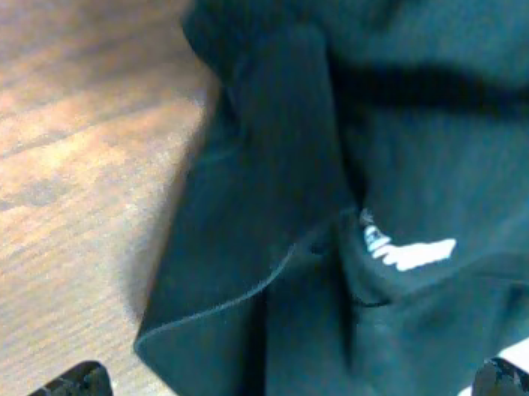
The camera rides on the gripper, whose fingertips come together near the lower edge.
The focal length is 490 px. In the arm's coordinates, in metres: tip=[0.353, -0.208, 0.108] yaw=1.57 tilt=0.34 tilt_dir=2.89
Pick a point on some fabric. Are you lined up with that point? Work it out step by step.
Fabric: at (481, 161)
Spot straight below the gripper: (271, 275)
Gap right in the picture ≈ 0.080 m
Gap up in the picture ≈ 0.042 m
Picture right, in the arm's axes = (cos(yaw), sin(yaw)) = (cos(1.57), sin(1.57)) = (0.001, 1.000)
Picture up, in the arm's axes = (-sin(yaw), cos(yaw)) = (-1.000, 0.001)
Move = gap right × picture right + gap up × picture up = 0.080 × (0.001, 1.000) + 0.042 × (-1.000, 0.001) = (-0.042, 0.080) m
Target = tip + move = (0.353, -0.208) + (-0.042, 0.080) = (0.311, -0.128) m
Length of the move = √((-0.042)² + 0.080²) = 0.090 m
Lined up (within 0.02 m)? 0.090 ≥ 0.02, so no
